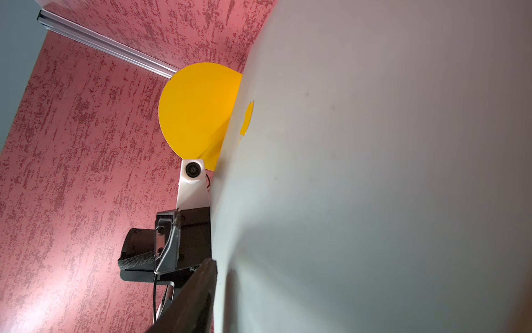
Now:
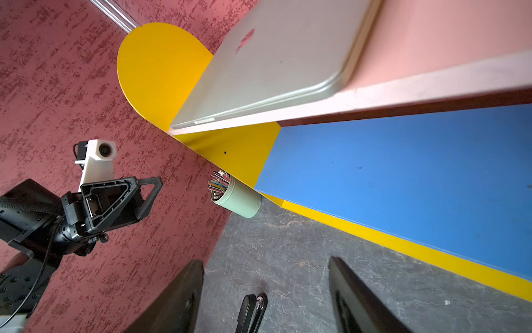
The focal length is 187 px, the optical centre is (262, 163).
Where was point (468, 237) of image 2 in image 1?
out of view
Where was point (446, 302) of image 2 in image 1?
out of view
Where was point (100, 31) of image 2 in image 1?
[152, 88]
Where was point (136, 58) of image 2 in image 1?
[173, 112]
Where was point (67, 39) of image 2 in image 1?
[132, 106]
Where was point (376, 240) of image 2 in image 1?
out of view
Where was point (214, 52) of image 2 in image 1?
[244, 66]
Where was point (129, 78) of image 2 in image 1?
[173, 133]
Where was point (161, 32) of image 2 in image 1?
[189, 75]
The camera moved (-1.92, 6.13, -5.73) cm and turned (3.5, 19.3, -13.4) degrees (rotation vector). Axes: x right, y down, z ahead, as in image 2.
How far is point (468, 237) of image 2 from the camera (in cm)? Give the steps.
Match in image 1: out of view, so can't triangulate
Depth: about 21.9 cm
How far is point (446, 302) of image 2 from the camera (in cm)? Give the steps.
Match in image 1: out of view, so can't triangulate
Depth: about 30.0 cm
